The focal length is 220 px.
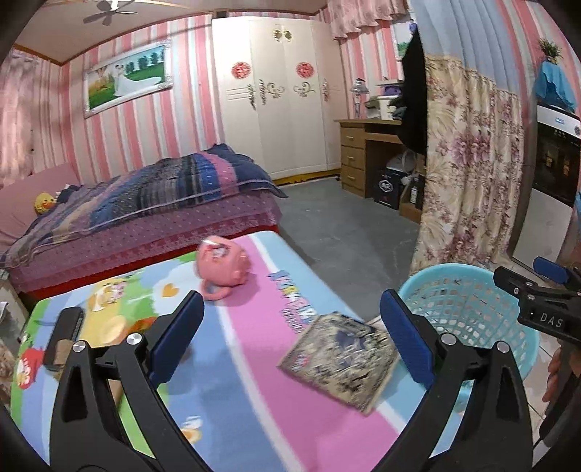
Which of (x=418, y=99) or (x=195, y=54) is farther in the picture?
(x=195, y=54)

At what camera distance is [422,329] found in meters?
0.069

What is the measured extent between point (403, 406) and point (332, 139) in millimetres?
2828

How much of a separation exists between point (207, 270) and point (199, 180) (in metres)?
0.814

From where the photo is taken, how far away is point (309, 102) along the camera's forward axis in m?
2.326

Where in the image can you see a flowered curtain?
(468, 174)

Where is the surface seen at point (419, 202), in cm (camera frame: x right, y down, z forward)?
(97.0, -21.9, 147.6)

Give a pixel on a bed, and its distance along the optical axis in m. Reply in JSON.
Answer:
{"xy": [138, 203], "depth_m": 0.911}

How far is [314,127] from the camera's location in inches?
97.41

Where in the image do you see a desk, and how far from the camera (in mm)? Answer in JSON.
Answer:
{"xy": [367, 156], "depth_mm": 1840}

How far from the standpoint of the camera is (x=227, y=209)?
1.052 metres

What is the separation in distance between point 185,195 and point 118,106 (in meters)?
2.421

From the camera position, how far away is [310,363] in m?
0.211

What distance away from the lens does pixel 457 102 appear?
44.7 cm

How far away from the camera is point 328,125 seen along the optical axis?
2.522 meters

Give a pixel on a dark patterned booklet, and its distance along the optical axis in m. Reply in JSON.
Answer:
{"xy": [341, 354], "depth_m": 0.209}

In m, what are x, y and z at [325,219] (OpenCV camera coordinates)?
(0.270, -0.087, 1.699)

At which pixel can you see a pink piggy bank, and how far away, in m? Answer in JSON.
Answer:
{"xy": [223, 263], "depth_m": 0.324}

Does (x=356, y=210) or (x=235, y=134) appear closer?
(x=356, y=210)

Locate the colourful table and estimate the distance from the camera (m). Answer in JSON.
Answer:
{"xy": [247, 392], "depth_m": 0.195}

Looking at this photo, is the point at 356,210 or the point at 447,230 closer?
the point at 447,230

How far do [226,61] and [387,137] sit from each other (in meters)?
1.802

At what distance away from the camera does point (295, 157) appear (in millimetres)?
2534
